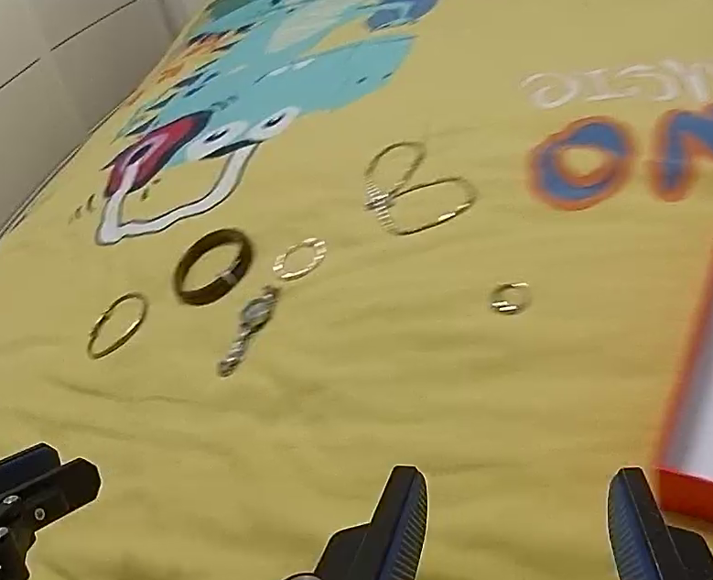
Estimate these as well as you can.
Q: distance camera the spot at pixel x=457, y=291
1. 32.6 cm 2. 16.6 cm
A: 1.
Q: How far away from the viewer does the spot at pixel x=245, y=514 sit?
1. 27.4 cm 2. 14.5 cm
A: 1.
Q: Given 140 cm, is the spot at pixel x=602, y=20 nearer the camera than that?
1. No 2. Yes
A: 2.
